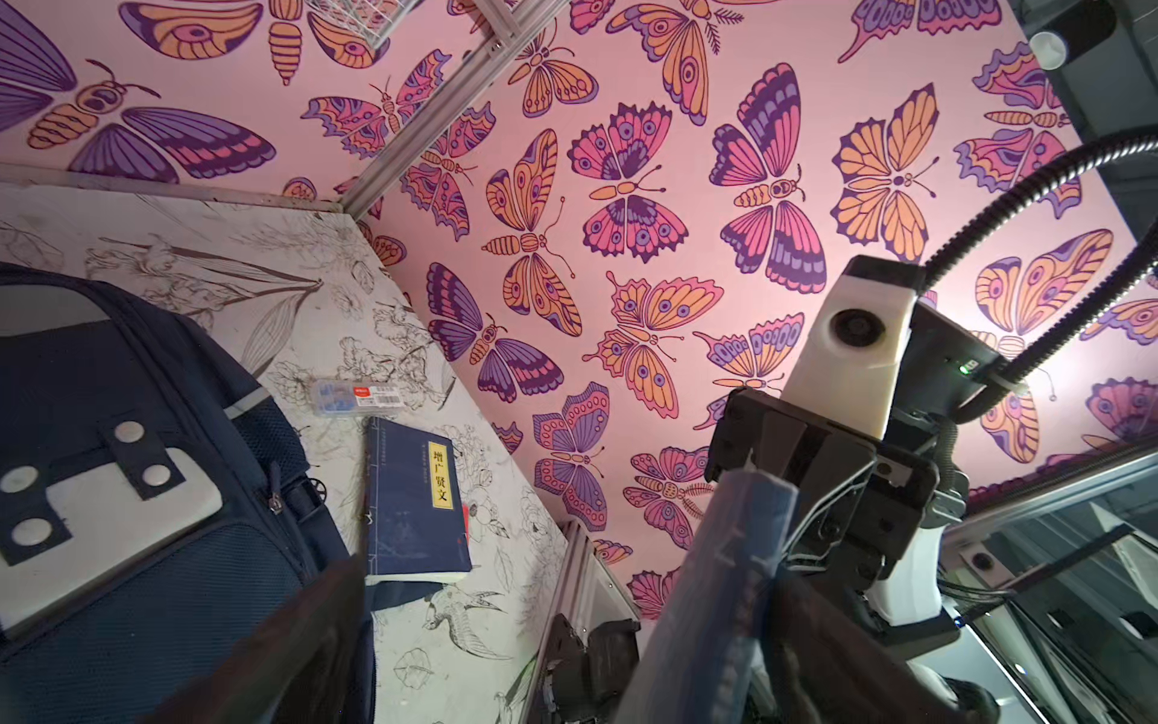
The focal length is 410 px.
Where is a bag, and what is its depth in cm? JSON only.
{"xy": [166, 523], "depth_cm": 27.5}
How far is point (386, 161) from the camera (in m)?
0.732
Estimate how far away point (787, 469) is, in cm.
20.5
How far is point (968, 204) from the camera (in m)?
0.583
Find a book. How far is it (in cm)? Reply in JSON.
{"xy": [416, 529], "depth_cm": 48.6}
